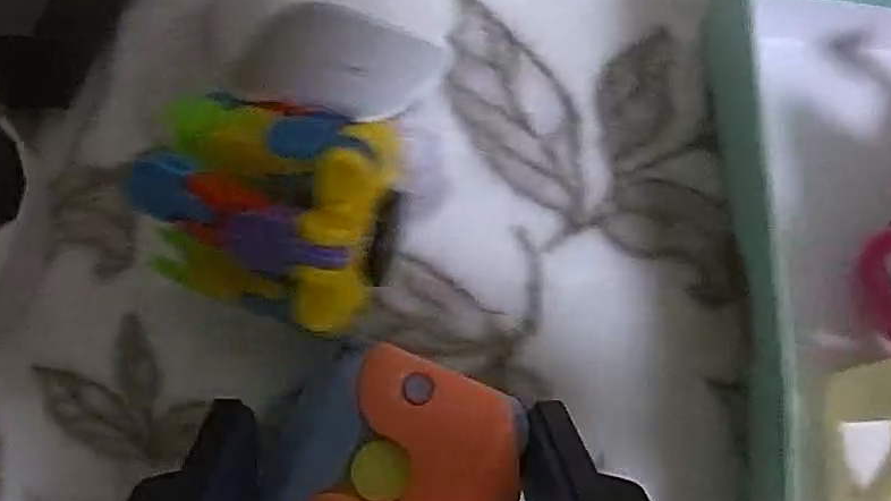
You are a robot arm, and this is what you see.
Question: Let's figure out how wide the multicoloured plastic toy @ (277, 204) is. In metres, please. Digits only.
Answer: 0.046

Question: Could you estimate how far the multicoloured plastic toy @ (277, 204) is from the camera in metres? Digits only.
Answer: 0.109

